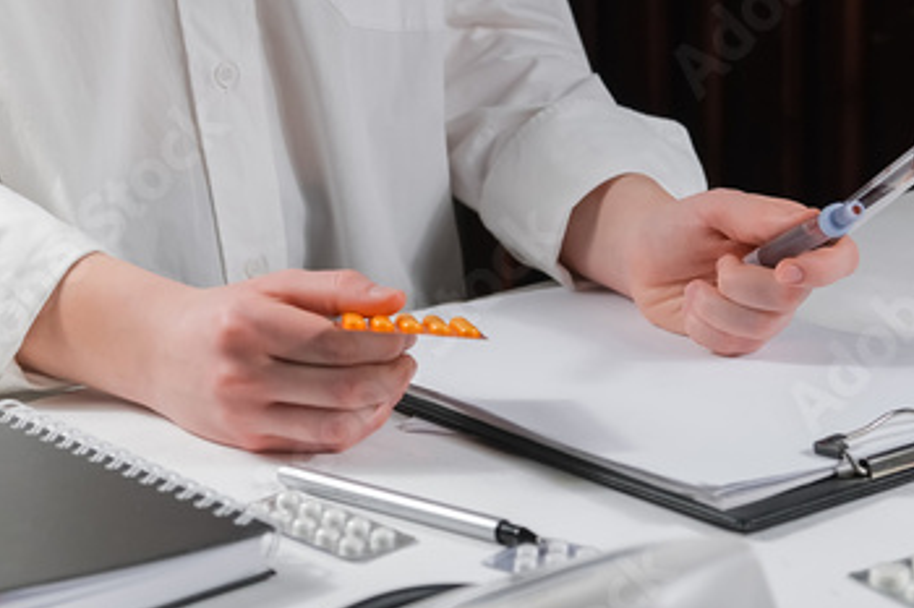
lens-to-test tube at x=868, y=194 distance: 1.19 metres.
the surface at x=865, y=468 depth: 1.05 metres.
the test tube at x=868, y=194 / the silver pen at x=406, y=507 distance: 0.31 metres.
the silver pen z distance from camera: 1.04 metres.
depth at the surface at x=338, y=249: 1.47 metres.
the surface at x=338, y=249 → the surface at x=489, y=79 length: 0.18 metres.
